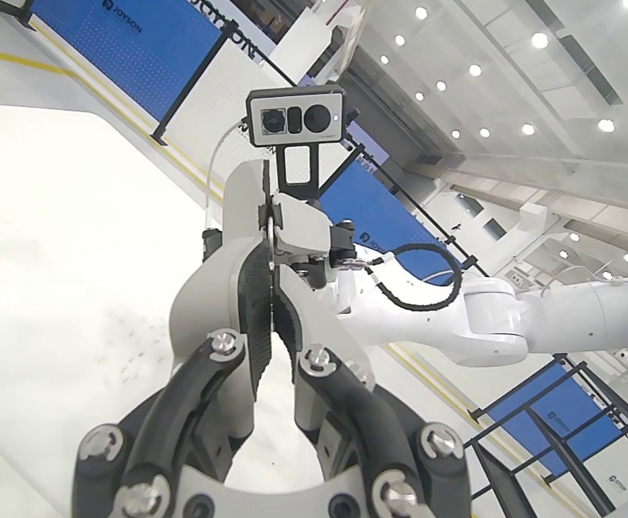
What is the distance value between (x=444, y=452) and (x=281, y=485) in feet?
1.183

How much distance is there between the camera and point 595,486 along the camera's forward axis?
1521 millimetres

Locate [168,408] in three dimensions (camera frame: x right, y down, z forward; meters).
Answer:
(-0.031, 0.032, 0.069)

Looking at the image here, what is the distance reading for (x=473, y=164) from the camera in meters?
6.525

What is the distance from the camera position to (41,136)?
457 mm

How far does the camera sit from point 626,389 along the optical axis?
12.523 feet

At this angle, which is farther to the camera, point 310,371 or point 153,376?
point 153,376

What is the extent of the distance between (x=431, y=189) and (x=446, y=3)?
9.854 ft

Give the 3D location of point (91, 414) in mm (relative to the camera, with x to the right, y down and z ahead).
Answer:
(-175, 123, 249)

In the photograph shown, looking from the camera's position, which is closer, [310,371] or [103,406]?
[310,371]

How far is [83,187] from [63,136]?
0.129 meters

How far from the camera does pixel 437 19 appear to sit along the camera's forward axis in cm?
463.1

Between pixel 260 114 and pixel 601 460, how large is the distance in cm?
551.3

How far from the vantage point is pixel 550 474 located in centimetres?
387.9

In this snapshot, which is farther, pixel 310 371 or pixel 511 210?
pixel 511 210

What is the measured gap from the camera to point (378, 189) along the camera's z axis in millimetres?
3109

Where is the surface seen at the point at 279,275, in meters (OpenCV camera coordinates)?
(-0.012, 0.005, 0.116)

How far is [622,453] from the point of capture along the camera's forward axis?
386.3 centimetres

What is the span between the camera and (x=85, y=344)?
287mm

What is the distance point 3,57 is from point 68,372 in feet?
9.059

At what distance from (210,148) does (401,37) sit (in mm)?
4282

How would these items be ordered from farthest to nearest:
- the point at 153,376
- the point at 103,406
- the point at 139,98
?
the point at 139,98
the point at 153,376
the point at 103,406

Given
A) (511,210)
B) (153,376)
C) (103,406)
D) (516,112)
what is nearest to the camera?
(103,406)
